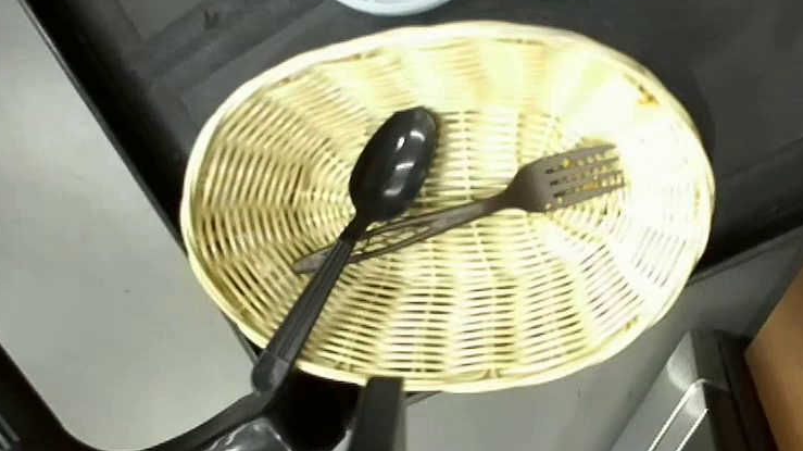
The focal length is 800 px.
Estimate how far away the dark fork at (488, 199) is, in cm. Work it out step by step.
Physical size: about 12.8 cm
Opposite edges: (365, 233), (618, 165)
Size in pixels = sqrt((618 - 365)^2 + (233 - 165)^2) = 262 px
Distance from the camera = focal length * physical size / size in pixels = 800 * 12.8 / 262 = 39.1 cm
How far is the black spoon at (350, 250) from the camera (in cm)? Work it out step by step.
Physical size: about 13.7 cm
Opposite edges: (297, 357), (422, 108)
Size in pixels = sqrt((422 - 297)^2 + (357 - 108)^2) = 279 px
Distance from the camera = focal length * physical size / size in pixels = 800 * 13.7 / 279 = 39.3 cm
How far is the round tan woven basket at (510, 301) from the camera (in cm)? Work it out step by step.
Physical size: about 16.8 cm
Opposite edges: (440, 25), (455, 391)
Size in pixels = sqrt((455 - 440)^2 + (391 - 25)^2) = 366 px
Distance from the camera = focal length * physical size / size in pixels = 800 * 16.8 / 366 = 36.7 cm
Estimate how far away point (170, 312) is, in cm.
145.6
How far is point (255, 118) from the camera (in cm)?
36.5
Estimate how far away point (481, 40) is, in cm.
32.3
